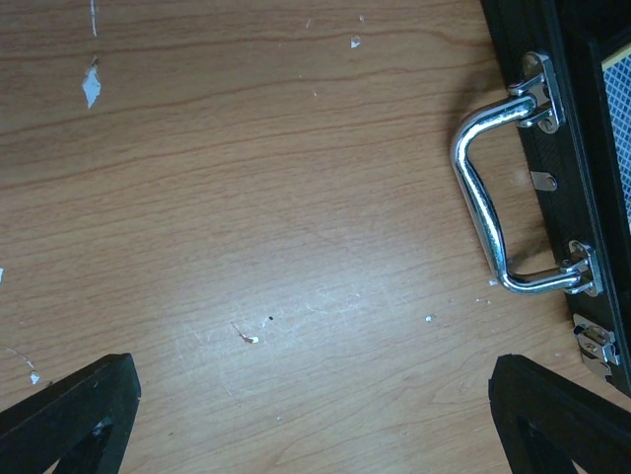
The real-world distance between the spot at column 31, row 80 and the spot at column 616, row 183 is approximately 23.3 cm.
Measured from the camera, the farther of the spot at column 31, row 80 and the spot at column 616, row 183 is the spot at column 616, row 183.
Seen from the camera, the spot at column 606, row 315 lies at a depth of 20.5 cm.
In camera coordinates, the spot at column 563, row 202 has a depth of 18.9 cm.
From the camera's viewpoint, the closer of the spot at column 78, row 66 and the spot at column 407, row 174 is the spot at column 78, row 66.
